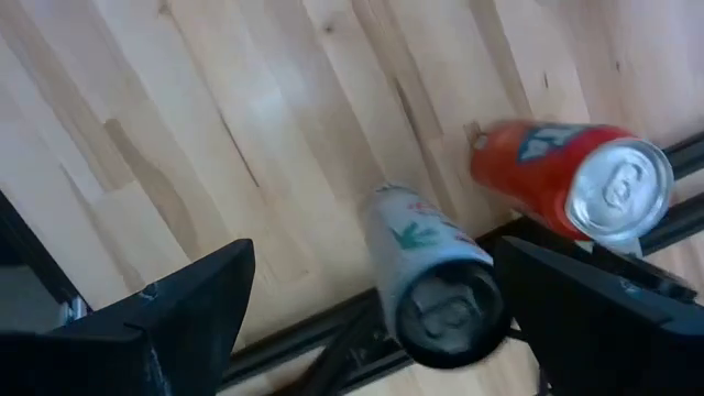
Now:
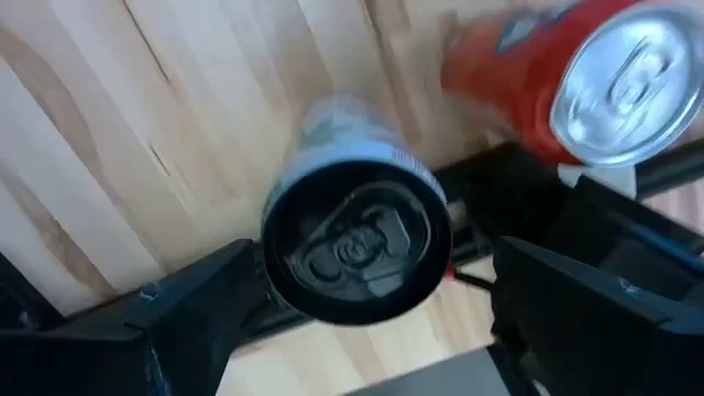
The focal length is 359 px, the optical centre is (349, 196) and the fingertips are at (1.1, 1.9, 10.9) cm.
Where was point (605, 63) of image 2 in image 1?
[598, 175]
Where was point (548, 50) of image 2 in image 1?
[558, 167]
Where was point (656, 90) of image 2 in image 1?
[635, 192]
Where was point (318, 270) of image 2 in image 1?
[428, 333]
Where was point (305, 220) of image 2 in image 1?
[420, 299]
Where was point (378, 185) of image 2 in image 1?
[467, 274]
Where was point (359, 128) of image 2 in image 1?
[442, 230]
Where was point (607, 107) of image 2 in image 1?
[604, 203]
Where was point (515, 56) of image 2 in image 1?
[533, 167]
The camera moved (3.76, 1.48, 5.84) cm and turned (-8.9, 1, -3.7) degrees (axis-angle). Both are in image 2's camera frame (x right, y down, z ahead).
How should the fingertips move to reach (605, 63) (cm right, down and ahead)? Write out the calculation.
In image 1: (598, 175)
Lens distortion: small
Without the rotation = (598, 175) rotated by (8.9, -1, 3.7) degrees = (596, 135)
Shift in y = 135 - 63 = 72 px
Pixels from centre = 135 - 196 = -61 px
Depth = (focal length * move down - pixels from centre * move ahead) / shift = (359 * 1.48 - (-61) * 5.84) / 72 = (531.32 - (-356.24)) / 72 = 887.56 / 72 = 12.3 cm
Right of the camera ≈ 8.9 cm
Down from the camera ≈ -4.7 cm
From the fingertips = (right, down, depth) - fingertips = (8.9, -4.7, 12.3) - (1.1, 1.9, 10.9) = (7.8, -6.6, 1.4) cm
Is that point where the fingertips would close? no
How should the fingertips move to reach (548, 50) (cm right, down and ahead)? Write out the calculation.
In image 1: (558, 167)
Lens distortion: small
Without the rotation = (558, 167) rotated by (8.9, -1, 3.7) degrees = (557, 124)
Shift in y = 124 - 50 = 74 px
Pixels from centre = 124 - 196 = -72 px
Depth = (focal length * move down - pixels from centre * move ahead) / shift = (359 * 1.48 - (-72) * 5.84) / 74 = (531.32 - (-420.48)) / 74 = 951.8 / 74 = 12.9 cm
Right of the camera ≈ 7.3 cm
Down from the camera ≈ -5.4 cm
From the fingertips = (right, down, depth) - fingertips = (7.3, -5.4, 12.9) - (1.1, 1.9, 10.9) = (6.2, -7.3, 2.0) cm
Is that point where the fingertips would close? no
